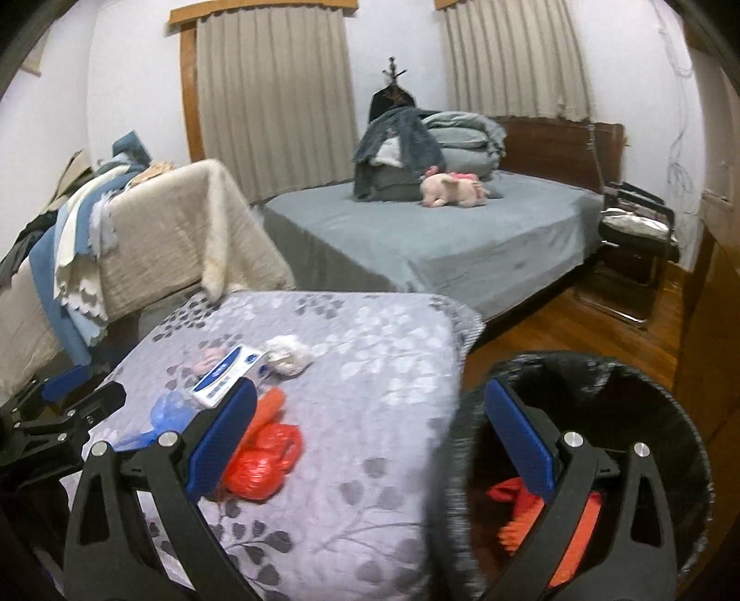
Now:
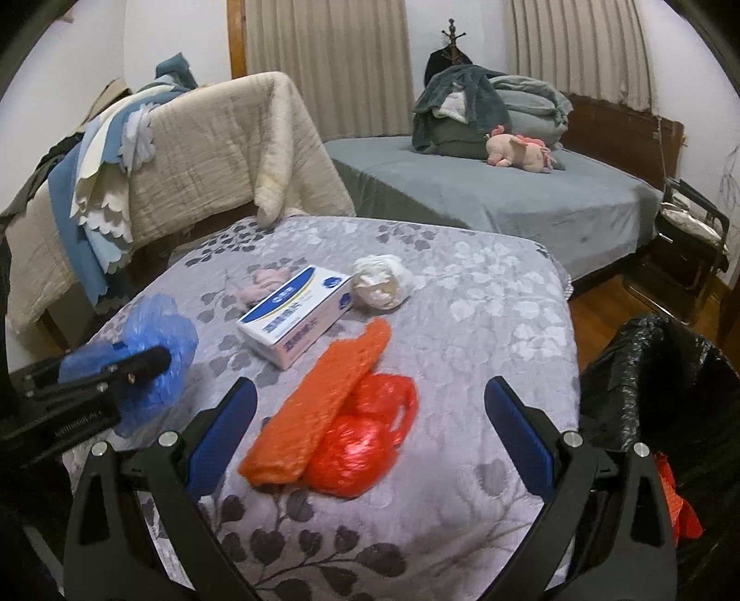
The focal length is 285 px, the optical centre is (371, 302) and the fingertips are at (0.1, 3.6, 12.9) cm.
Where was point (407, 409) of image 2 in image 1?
[293, 446]
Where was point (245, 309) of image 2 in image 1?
[196, 380]
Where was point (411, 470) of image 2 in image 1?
[299, 485]
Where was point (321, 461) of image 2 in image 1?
[234, 478]
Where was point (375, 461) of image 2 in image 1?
[268, 479]
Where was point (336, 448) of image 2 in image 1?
[243, 470]
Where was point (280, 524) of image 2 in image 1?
[221, 519]
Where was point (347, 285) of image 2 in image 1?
[261, 360]
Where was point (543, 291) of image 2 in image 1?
[424, 345]
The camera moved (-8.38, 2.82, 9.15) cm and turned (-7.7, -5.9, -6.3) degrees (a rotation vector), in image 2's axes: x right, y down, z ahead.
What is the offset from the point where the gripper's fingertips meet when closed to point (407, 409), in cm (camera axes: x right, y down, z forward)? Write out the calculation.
Match in image 1: (293, 446)
Lens distortion: too large to triangulate
Depth ≈ 17.3 cm
Right of the camera ≈ 2.3 cm
Down from the camera ≈ 6.9 cm
From the fingertips = (right, down, depth) − fingertips = (2.3, 6.9, 17.3) − (0.1, 3.6, 12.9) = (2.2, 3.3, 4.4) cm
Would the fingertips close on that exact spot? no
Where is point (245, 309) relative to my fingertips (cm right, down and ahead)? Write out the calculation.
Match in image 1: (196, 380)
Lens distortion: too large to triangulate
Depth ≈ 26.0 cm
Right of the camera ≈ -12.4 cm
Down from the camera ≈ 0.6 cm
From the fingertips = (right, down, depth) − fingertips = (-12.4, 0.6, 26.0) − (0.1, 3.6, 12.9) = (-12.5, -3.0, 13.1) cm
Would the fingertips close on that exact spot? no
